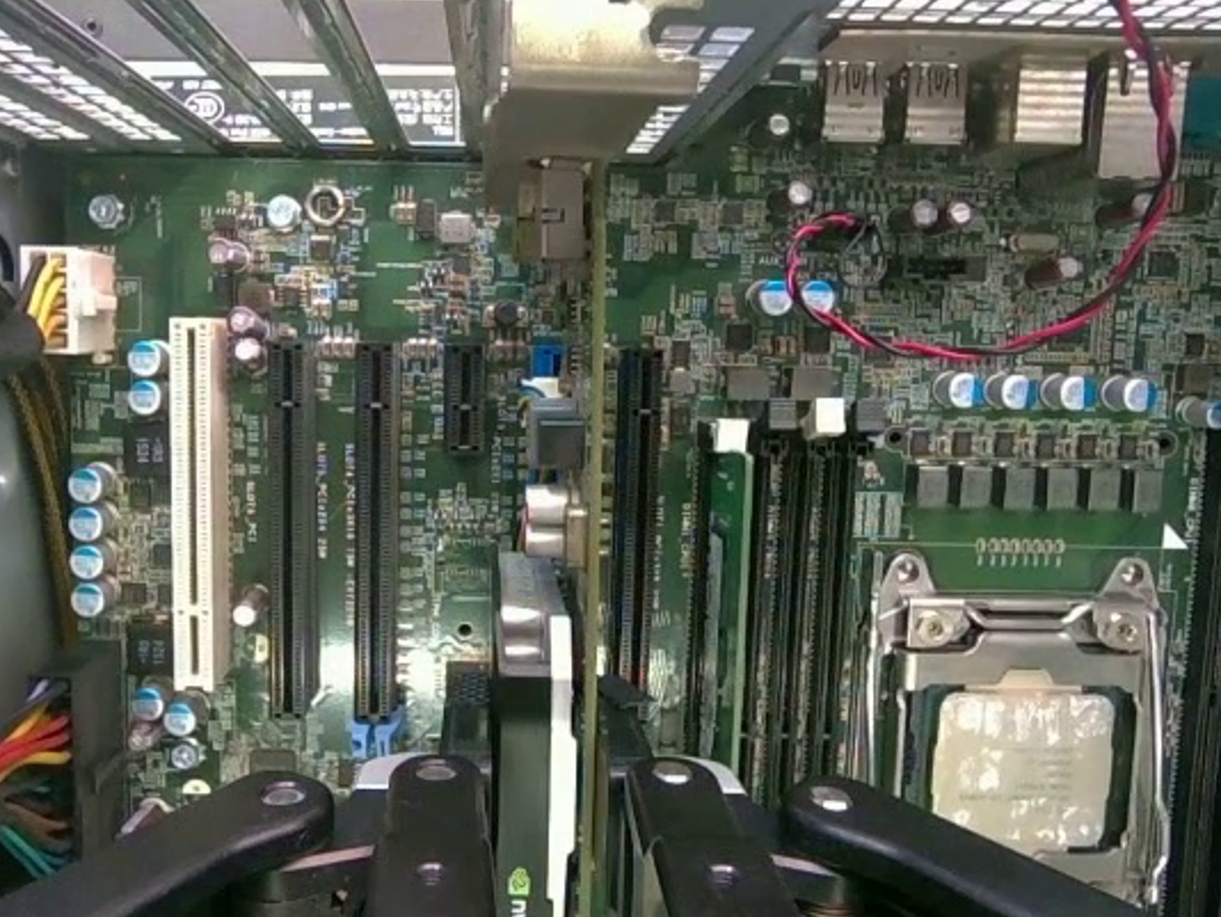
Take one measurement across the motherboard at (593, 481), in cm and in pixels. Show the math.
Physical size ≈ 27.3 cm
Opposite edges: (74, 442), (1198, 528)
Apparent size = √((1198 - 74)² + (528 - 442)²) = 1127 px
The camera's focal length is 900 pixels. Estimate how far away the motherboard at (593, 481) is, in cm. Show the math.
Distance from the camera = focal length · physical size / apparent size = 900 · 27.3 / 1127 = 21.8 cm
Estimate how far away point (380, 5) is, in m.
0.116
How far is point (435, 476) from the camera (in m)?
0.216
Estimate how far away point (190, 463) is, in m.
0.205
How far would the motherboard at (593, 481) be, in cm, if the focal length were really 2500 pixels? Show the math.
Distance from the camera = focal length · physical size / apparent size = 2500 · 27.3 / 1127 = 60.6 cm
